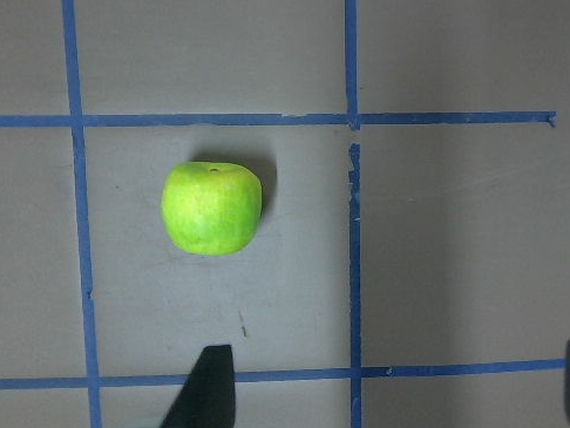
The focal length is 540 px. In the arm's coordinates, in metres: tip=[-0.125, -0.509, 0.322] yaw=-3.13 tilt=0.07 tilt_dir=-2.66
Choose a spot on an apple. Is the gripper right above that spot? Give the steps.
Apple: at (211, 201)
Where the gripper would land: (346, 194)
Error right in the picture ≈ -0.105 m
Error up in the picture ≈ 0.007 m
Picture right, in the arm's axes = (cos(yaw), sin(yaw)) = (cos(-3.13), sin(-3.13)) = (-1.000, -0.012)
Picture up, in the arm's axes = (-sin(yaw), cos(yaw)) = (0.012, -1.000)
Move = error right × picture right + error up × picture up = -0.105 × (-1.000, -0.012) + 0.007 × (0.012, -1.000) = (0.105, -0.006) m
Goal = tip + move = (-0.125, -0.509) + (0.105, -0.006) = (-0.020, -0.515) m
Length of the move = √(0.105² + (-0.006)²) = 0.105 m
Lined up (within 0.02 m)? 0.105 ≥ 0.02, so no
